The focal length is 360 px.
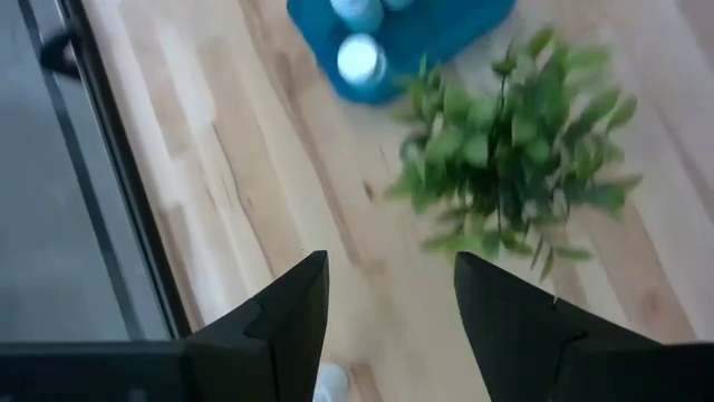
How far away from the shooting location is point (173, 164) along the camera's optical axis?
45.5 centimetres

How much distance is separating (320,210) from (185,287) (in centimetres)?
20.8

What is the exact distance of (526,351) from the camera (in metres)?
0.069

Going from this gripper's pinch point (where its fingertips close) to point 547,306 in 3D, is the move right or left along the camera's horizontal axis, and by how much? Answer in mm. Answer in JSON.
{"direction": "right", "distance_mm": 26}

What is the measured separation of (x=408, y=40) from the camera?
1.209 feet

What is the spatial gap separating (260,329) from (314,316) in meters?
0.024

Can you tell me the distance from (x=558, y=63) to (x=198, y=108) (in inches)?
15.45

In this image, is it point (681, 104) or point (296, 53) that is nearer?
point (681, 104)

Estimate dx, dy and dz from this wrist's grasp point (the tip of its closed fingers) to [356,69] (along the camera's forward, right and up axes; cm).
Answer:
(19.6, -1.3, 13.3)

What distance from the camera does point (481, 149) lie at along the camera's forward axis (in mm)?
227

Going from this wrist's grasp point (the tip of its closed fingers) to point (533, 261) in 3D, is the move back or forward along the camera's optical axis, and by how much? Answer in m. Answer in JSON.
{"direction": "forward", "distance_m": 0.217}

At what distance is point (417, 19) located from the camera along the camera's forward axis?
1.200ft

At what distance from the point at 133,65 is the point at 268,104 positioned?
0.701ft

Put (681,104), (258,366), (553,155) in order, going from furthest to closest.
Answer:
(681,104) > (553,155) > (258,366)

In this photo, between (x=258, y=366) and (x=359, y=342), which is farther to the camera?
(x=359, y=342)

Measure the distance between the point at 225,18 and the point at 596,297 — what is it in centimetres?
49.7

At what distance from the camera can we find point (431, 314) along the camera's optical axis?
365 millimetres

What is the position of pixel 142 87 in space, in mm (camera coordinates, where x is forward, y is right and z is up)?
(469, -285, 153)

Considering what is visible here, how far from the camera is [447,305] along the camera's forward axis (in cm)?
36.0

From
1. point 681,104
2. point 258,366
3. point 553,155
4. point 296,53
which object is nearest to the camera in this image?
point 258,366

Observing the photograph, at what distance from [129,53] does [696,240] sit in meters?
0.656

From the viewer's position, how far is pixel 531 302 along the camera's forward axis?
0.072 m

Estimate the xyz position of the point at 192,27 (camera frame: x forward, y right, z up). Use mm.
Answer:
(445, -209, 220)

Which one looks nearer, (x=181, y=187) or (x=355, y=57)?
(x=355, y=57)

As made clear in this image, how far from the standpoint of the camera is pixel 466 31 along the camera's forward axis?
35.2 cm

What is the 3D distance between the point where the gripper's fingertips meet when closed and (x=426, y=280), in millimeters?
269

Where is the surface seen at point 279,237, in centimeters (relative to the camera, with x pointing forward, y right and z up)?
(41.3, -9.2, -3.7)
